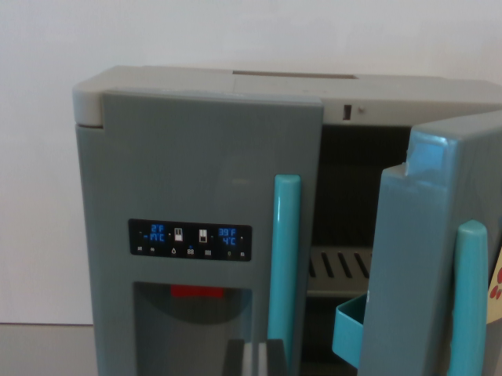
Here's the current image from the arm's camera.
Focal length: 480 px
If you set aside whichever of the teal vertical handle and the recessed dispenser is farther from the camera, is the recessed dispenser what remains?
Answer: no
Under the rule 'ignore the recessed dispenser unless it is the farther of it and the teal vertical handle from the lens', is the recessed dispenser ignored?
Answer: no
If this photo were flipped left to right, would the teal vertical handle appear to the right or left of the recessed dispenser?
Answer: left
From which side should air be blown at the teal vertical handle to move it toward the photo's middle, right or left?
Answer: right
